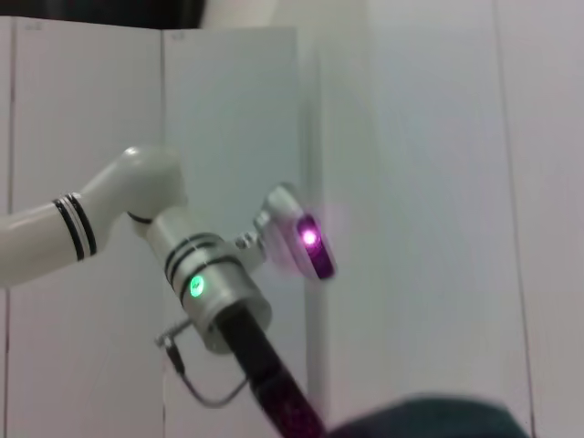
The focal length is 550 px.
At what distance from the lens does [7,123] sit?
1443mm

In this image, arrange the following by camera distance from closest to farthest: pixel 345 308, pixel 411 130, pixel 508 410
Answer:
1. pixel 508 410
2. pixel 411 130
3. pixel 345 308

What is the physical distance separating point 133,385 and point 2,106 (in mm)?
796

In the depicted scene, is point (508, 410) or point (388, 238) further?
point (388, 238)

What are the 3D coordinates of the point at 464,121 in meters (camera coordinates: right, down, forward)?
(0.232, -0.139, 0.774)

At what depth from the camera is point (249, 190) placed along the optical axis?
4.863 ft

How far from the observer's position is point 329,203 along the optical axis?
52.65 inches

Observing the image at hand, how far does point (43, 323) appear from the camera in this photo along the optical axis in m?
1.404

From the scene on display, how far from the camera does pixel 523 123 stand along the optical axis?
0.655m

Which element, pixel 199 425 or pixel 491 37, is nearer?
pixel 491 37

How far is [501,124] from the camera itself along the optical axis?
27.41 inches

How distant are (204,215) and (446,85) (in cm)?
82.3

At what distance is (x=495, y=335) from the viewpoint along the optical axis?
70.7 cm

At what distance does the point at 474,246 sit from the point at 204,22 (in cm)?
345.2

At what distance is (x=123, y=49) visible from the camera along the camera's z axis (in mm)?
1502

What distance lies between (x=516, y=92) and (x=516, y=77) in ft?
0.061

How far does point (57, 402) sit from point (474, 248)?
1.123 metres

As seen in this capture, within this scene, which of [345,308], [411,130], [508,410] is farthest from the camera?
[345,308]

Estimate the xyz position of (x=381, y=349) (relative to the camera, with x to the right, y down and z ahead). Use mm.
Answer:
(158, 241, 1046)

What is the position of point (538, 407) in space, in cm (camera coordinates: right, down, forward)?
(26.9, 20.8, 62.4)

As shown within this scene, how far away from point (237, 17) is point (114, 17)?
222.2 centimetres

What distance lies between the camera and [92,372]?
1.404 meters

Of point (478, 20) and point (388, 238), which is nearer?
point (478, 20)
